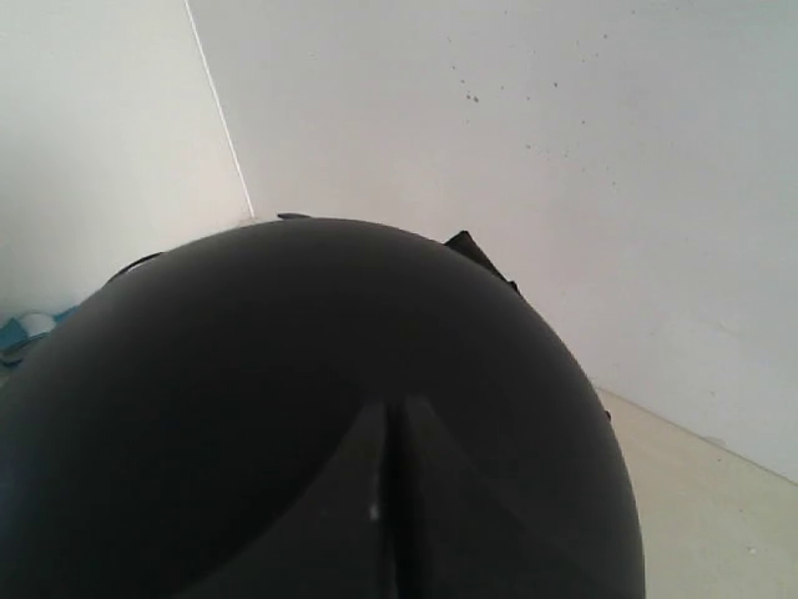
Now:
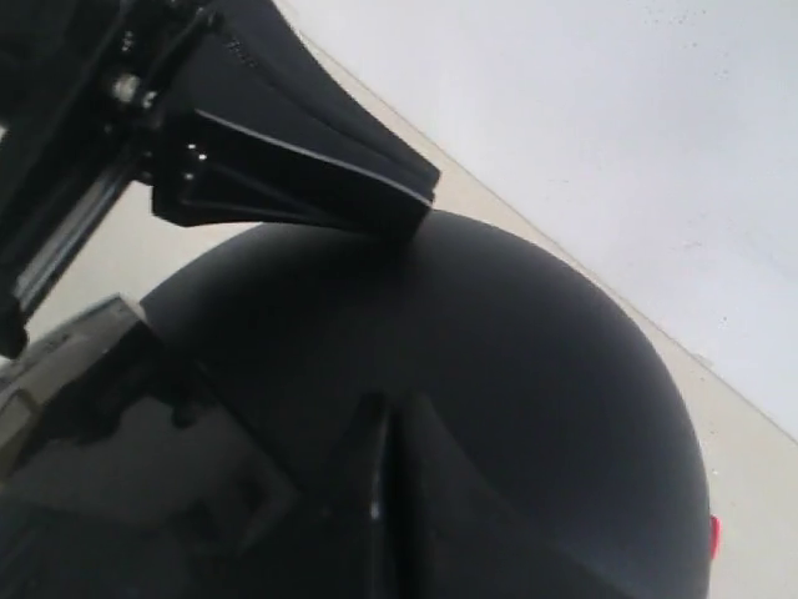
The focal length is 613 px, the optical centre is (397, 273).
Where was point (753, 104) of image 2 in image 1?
[644, 203]
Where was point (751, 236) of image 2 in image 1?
[696, 311]
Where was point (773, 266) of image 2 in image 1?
[726, 333]
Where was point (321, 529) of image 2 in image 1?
on the gripper
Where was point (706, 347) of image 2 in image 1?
[712, 427]
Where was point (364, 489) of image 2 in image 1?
on the gripper
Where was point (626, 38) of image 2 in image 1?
[534, 179]
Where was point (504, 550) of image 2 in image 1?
on the gripper
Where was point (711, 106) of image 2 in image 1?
[616, 213]
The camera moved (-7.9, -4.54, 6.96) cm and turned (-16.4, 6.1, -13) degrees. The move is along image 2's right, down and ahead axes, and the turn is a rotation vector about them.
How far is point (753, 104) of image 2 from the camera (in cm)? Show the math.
Same point in image 1: (644, 203)
Lens distortion: small
Corrected for the turn = (644, 203) rotated by (16.4, -6.1, 13) degrees = (614, 76)
Parallax in x = 614 − 753 = -139 px
Pixels from centre = 614 − 397 = 217 px
Depth = (focal length × move right − pixels from centre × move ahead) ÷ parallax = (613 × (-7.9) − 217 × 6.96) ÷ (-139) = (-4842.7 − 1510.32) ÷ (-139) = -6353.02 ÷ (-139) = 45.7 cm
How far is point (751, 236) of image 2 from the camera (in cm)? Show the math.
Same point in image 1: (696, 311)
Lens distortion: small
Corrected for the turn = (696, 311) rotated by (16.4, -6.1, 13) degrees = (625, 195)
Parallax in x = 625 − 751 = -126 px
Pixels from centre = 625 − 397 = 228 px
Depth = (focal length × move right − pixels from centre × move ahead) ÷ parallax = (613 × (-7.9) − 228 × 6.96) ÷ (-126) = (-4842.7 − 1586.88) ÷ (-126) = -6429.58 ÷ (-126) = 51.0 cm
